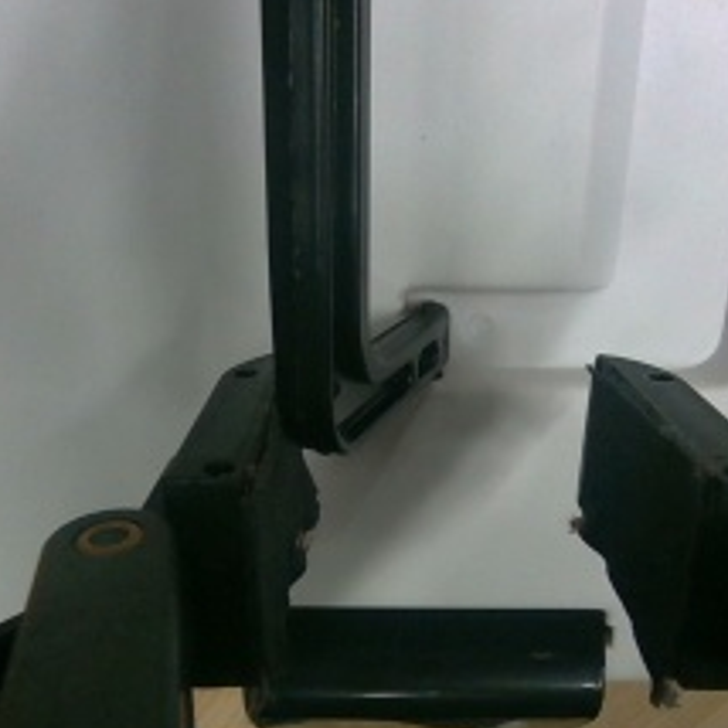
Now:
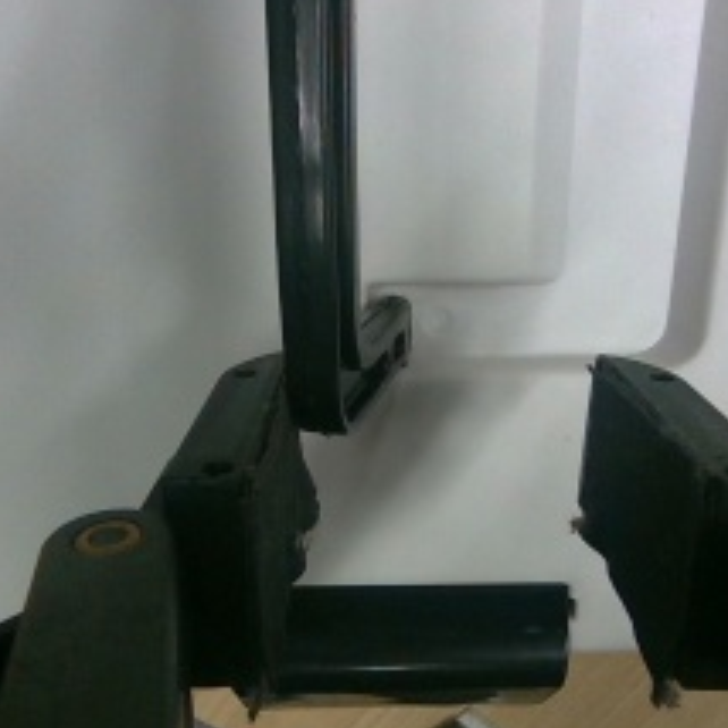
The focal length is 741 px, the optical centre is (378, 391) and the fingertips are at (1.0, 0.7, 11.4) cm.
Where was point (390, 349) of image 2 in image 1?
[417, 358]
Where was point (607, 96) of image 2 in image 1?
[668, 92]
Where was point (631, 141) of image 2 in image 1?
[692, 140]
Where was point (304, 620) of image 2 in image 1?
[312, 641]
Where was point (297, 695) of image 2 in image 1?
[305, 719]
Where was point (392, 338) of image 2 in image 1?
[422, 346]
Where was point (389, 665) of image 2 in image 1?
[403, 690]
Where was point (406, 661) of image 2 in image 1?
[422, 687]
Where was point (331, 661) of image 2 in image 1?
[340, 685]
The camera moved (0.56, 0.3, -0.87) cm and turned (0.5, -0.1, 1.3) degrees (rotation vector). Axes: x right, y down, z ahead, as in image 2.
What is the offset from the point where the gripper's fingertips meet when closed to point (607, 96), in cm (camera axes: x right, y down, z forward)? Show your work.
Match in image 1: (668, 92)
Lens distortion: small
Without the rotation = (668, 92) rotated by (-0.5, 0.1, -1.3) degrees = (662, 93)
Parallax in x = 662 - 607 = 55 px
Pixels from centre = 662 - 378 = 284 px
Depth = (focal length * move right - pixels from centre * move ahead) / parallax = (741 * 0.56 - 284 * (-0.87)) / 55 = (414.96 - (-247.08)) / 55 = 662.04 / 55 = 12.0 cm
Right of the camera = (x - centre x) * depth / focal length = (607 - 378) * 12.0 / 741 = 3.7 cm
Down from the camera = (y - centre y) * depth / focal length = (96 - 391) * 12.0 / 741 = -4.8 cm
Offset = (right, down, depth) - fingertips = (3.7, -4.8, 12.0) - (1.0, 0.7, 11.4) = (2.7, -5.5, 0.6) cm
Is that point where the fingertips would close? no
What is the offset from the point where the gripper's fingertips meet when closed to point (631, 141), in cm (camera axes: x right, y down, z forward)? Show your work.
Match in image 1: (692, 140)
Lens distortion: small
Without the rotation = (692, 140) rotated by (-0.5, 0.1, -1.3) degrees = (687, 140)
Parallax in x = 687 - 631 = 56 px
Pixels from centre = 687 - 378 = 309 px
Depth = (focal length * move right - pixels from centre * move ahead) / parallax = (741 * 0.56 - 309 * (-0.87)) / 56 = (414.96 - (-268.83)) / 56 = 683.79 / 56 = 12.2 cm
Right of the camera = (x - centre x) * depth / focal length = (631 - 378) * 12.2 / 741 = 4.2 cm
Down from the camera = (y - centre y) * depth / focal length = (141 - 391) * 12.2 / 741 = -4.1 cm
Offset = (right, down, depth) - fingertips = (4.2, -4.1, 12.2) - (1.0, 0.7, 11.4) = (3.2, -4.8, 0.8) cm
Is that point where the fingertips would close? no
